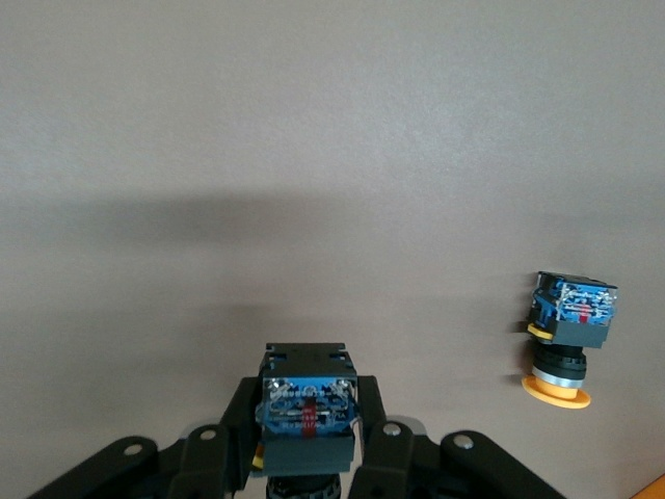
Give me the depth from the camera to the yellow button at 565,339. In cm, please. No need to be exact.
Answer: 23 cm
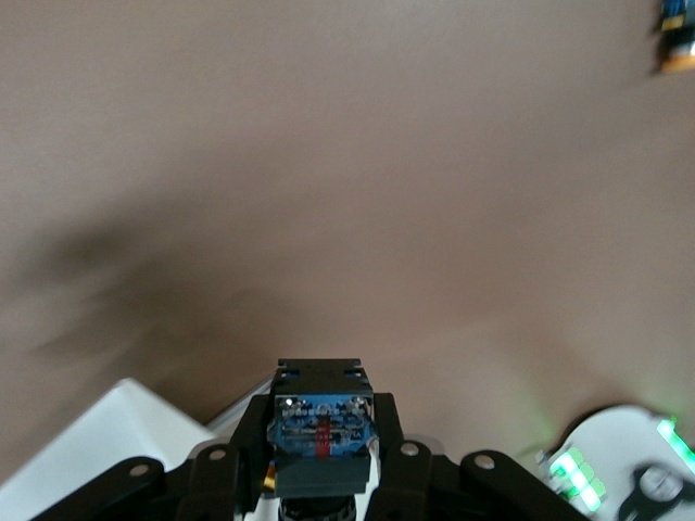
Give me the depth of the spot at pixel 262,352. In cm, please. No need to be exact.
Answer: 51 cm
